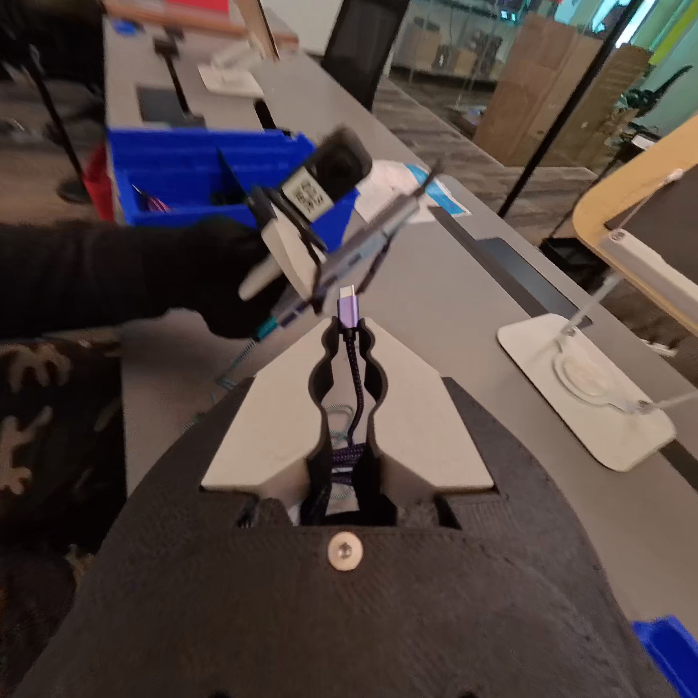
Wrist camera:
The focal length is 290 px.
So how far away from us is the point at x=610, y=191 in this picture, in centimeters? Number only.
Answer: 34
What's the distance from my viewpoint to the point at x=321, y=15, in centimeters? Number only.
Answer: 377
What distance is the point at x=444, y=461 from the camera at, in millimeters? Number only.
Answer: 69
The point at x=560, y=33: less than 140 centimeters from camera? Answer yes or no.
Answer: no
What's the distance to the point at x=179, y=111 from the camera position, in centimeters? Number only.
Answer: 74
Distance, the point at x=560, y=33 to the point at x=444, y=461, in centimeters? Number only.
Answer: 370
